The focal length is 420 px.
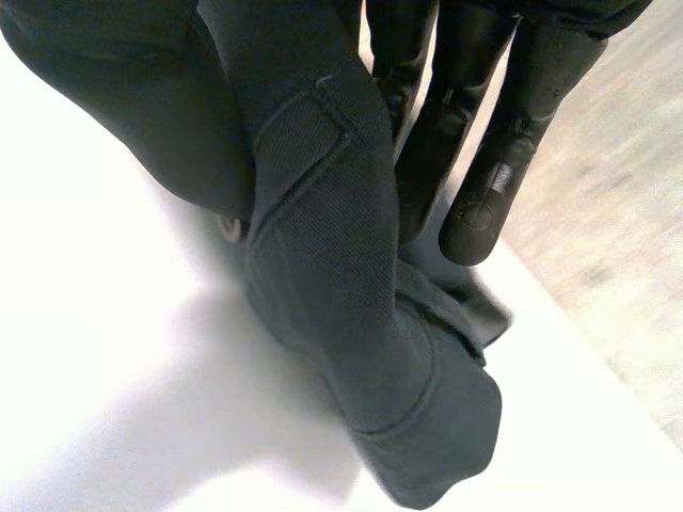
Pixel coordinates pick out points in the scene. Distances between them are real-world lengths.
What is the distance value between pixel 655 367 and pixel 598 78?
1.157 feet

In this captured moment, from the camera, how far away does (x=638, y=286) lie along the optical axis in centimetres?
49.7

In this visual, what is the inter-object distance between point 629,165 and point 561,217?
0.303 feet

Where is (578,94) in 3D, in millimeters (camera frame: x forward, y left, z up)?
(517, -299, 197)

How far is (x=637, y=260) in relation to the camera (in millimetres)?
495

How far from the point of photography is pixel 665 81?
1.527 ft

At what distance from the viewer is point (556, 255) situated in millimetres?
549

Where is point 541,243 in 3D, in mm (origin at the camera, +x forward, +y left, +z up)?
(559, -272, 12)

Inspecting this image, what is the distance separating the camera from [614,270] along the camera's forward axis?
0.510 m

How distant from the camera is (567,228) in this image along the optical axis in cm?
53.9

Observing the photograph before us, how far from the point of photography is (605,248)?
1.686 ft

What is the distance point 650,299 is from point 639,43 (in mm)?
296

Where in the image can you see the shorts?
(342, 277)

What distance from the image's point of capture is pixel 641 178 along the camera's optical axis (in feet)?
1.593

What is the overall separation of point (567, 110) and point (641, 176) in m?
0.119
